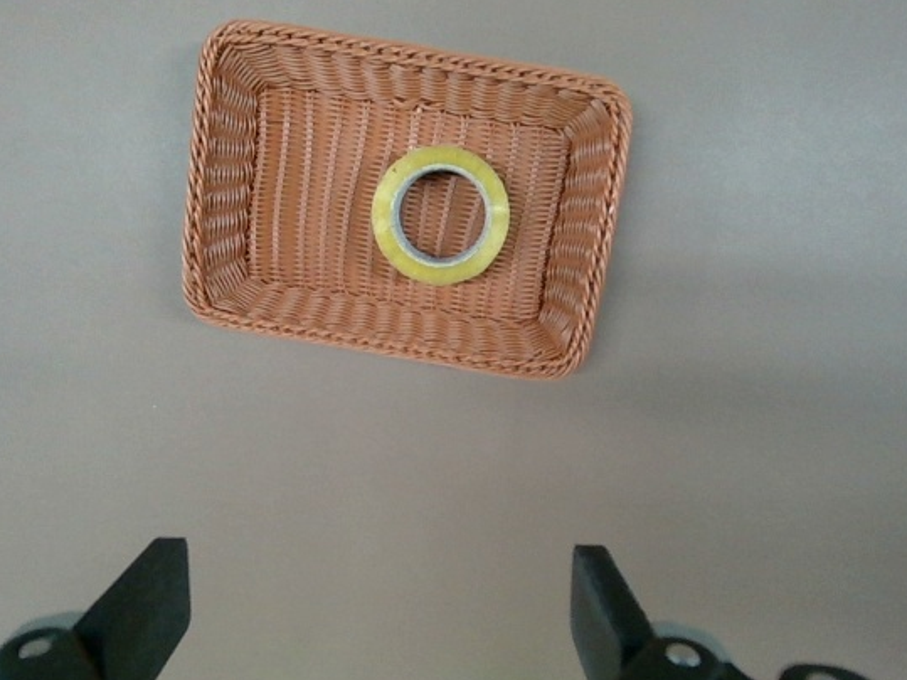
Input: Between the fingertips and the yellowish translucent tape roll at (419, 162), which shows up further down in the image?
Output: The fingertips.
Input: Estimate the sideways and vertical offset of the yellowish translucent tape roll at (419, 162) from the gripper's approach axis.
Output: 0.3 inches right; 6.6 inches up.
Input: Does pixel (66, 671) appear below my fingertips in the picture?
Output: Yes.
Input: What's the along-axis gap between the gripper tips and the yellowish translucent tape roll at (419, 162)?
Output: 14.8 inches.
